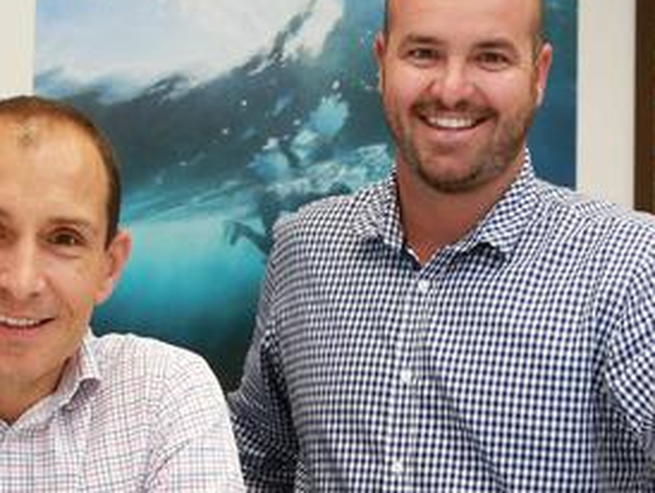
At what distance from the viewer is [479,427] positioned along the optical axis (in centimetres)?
213

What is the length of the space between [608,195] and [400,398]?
107 cm

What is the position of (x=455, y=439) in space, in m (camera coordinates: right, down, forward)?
(0.15, 0.22, 2.14)

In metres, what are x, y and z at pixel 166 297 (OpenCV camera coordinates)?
(-0.24, 0.08, 2.83)

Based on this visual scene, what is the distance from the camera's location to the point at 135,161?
111 inches

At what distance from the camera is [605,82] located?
10.4 ft

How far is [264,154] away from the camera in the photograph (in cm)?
291

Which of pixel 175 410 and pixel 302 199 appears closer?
pixel 175 410

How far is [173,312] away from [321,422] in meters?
0.66

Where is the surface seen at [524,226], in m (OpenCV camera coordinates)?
(0.23, -0.02, 2.22)

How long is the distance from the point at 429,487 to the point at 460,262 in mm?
271

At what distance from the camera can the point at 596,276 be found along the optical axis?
215 centimetres

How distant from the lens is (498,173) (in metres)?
2.21

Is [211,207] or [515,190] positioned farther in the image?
[211,207]

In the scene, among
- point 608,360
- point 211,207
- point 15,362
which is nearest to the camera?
point 15,362

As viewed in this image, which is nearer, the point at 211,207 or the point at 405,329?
the point at 405,329

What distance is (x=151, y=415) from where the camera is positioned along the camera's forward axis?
1889mm

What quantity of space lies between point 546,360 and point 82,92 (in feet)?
3.21

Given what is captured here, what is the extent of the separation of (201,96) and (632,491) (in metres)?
1.04

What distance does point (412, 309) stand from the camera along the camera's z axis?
221 cm

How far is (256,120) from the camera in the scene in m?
2.92

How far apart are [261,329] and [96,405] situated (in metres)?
0.53

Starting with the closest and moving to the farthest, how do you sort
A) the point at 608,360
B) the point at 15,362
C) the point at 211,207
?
the point at 15,362, the point at 608,360, the point at 211,207
